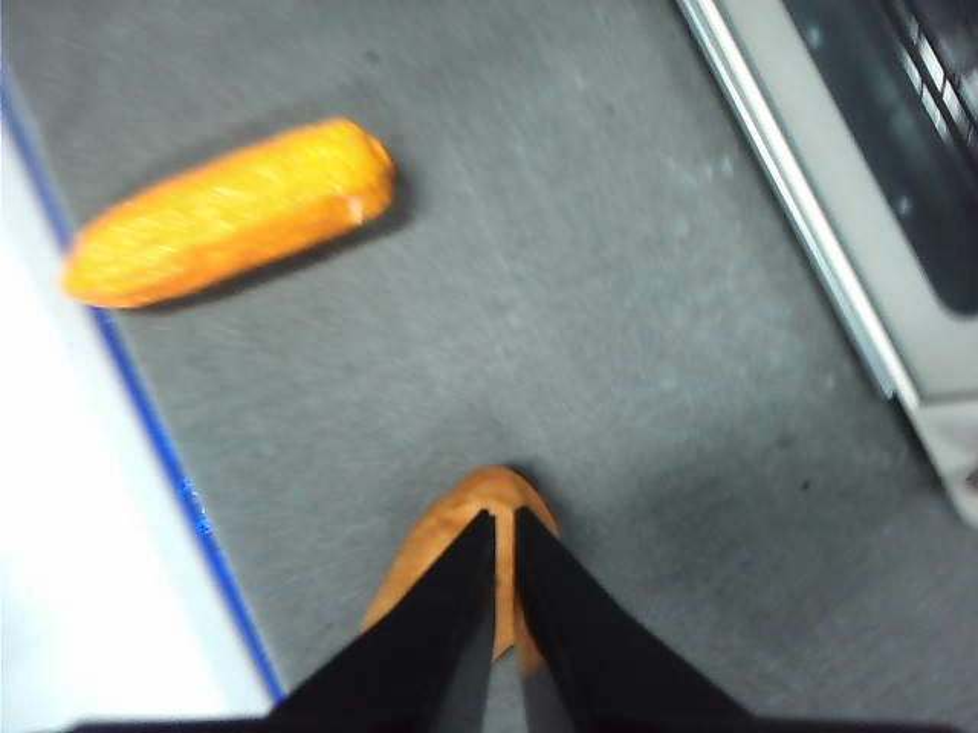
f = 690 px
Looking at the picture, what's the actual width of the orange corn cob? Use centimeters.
4.4
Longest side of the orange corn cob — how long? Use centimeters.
13.9
